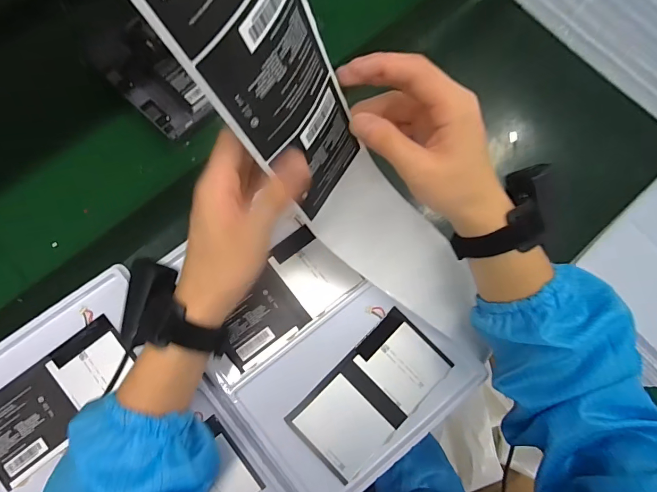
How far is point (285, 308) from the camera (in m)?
0.41
